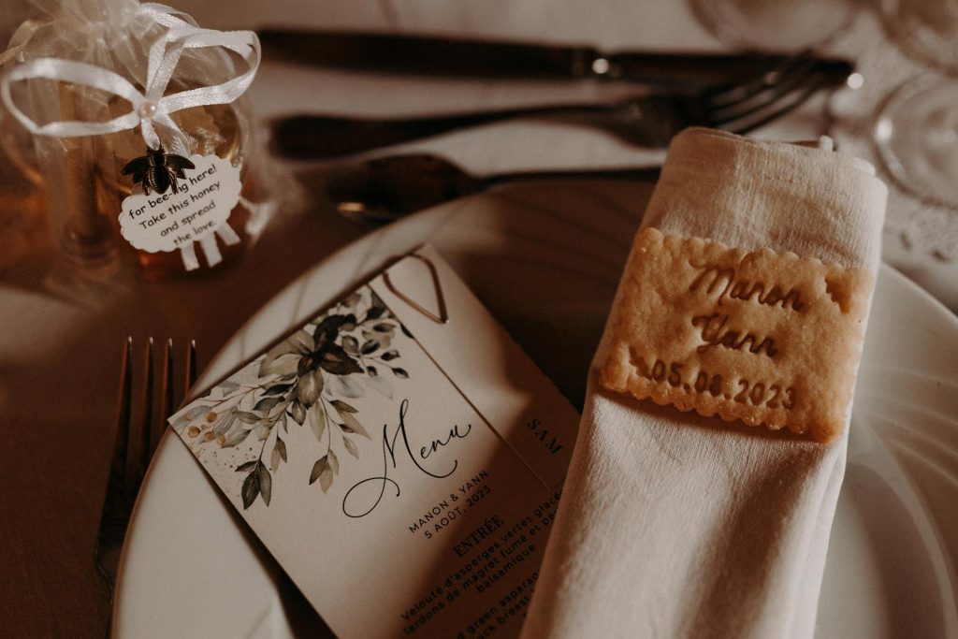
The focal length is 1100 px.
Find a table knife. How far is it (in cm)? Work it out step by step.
Pixel: (512, 56)
Endpoints: (263, 42), (847, 71)
Size in pixels = sqrt((847 - 263)**2 + (71 - 42)**2) = 585 px
Physical size ~ 19.3 cm
Distance = focal length * physical size / size in pixels = 1100 * 19.3 / 585 = 36.3 cm
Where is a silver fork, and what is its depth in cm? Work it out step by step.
Pixel: (612, 119)
Endpoints: (272, 143), (847, 76)
Size in pixels = sqrt((847 - 272)**2 + (143 - 76)**2) = 579 px
Physical size ~ 18.5 cm
Distance = focal length * physical size / size in pixels = 1100 * 18.5 / 579 = 35.1 cm
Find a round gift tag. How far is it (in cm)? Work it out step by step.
Pixel: (182, 207)
Endpoints: (126, 239), (239, 174)
Size in pixels = sqrt((239 - 126)**2 + (239 - 174)**2) = 130 px
Physical size ~ 3.4 cm
Distance = focal length * physical size / size in pixels = 1100 * 3.4 / 130 = 28.8 cm
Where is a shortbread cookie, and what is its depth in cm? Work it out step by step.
Pixel: (739, 333)
Endpoints: (612, 311), (857, 356)
Size in pixels = sqrt((857 - 612)**2 + (356 - 311)**2) = 249 px
Physical size ~ 6.2 cm
Distance = focal length * physical size / size in pixels = 1100 * 6.2 / 249 = 27.4 cm
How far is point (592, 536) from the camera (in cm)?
26.5
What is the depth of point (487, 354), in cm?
29.9
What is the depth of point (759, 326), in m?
0.272
